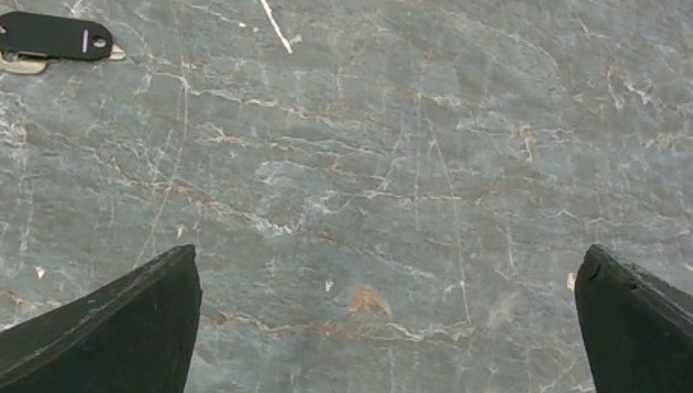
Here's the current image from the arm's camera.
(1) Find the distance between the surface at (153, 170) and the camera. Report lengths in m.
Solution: About 0.302 meters
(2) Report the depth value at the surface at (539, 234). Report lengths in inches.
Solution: About 14.3 inches
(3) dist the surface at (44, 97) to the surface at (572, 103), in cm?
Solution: About 29.3 centimeters
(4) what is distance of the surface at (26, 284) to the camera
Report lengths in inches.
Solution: About 10.7 inches
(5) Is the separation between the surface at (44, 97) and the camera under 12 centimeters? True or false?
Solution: False
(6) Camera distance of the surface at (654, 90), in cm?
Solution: About 42.9 centimeters
